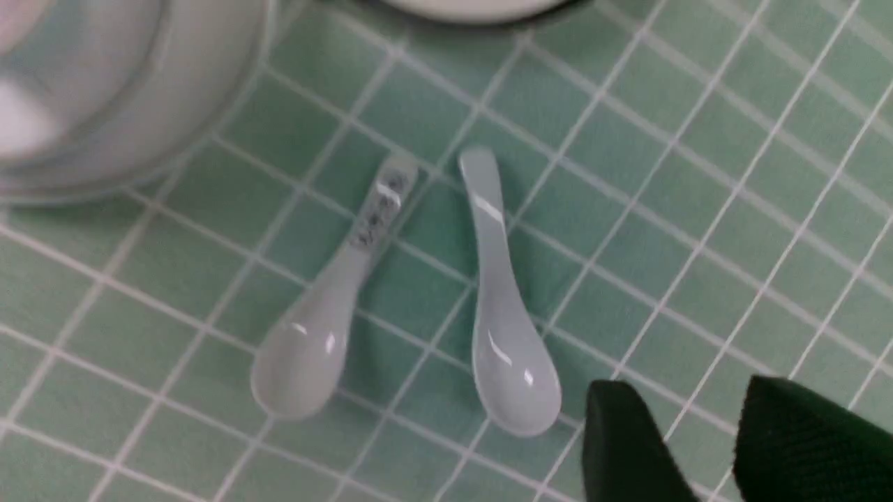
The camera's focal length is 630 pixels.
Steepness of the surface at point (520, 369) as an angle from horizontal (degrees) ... 26
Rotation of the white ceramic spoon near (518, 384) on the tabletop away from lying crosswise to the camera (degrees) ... 77
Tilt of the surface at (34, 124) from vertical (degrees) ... 42
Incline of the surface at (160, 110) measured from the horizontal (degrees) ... 27
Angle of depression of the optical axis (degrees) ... 77
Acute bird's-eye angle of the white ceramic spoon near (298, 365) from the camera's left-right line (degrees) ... 62
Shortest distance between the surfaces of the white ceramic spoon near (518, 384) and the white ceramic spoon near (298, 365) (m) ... 0.021
